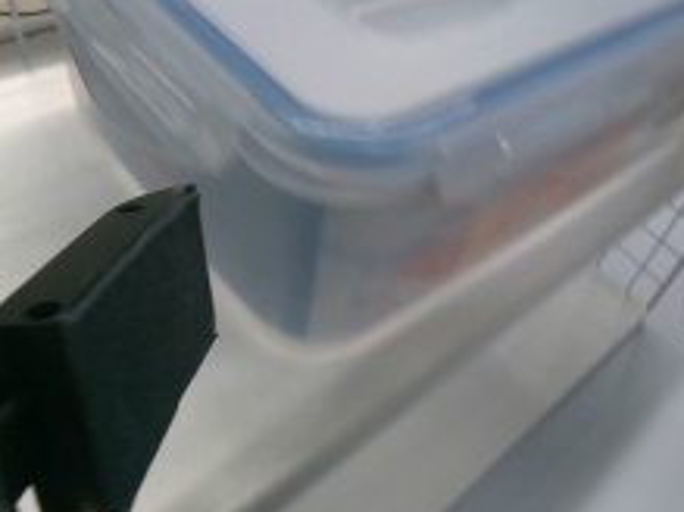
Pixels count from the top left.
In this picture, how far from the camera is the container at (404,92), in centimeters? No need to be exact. It's about 11 cm away.
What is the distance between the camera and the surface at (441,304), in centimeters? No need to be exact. I'd estimate 17 cm.
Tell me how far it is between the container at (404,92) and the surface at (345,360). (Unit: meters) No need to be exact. Around 0.07 m, point to point.
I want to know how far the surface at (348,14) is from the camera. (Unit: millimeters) 123 mm.
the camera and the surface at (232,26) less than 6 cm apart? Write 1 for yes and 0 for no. 0
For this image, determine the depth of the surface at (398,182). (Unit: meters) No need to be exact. It's 0.11 m away.
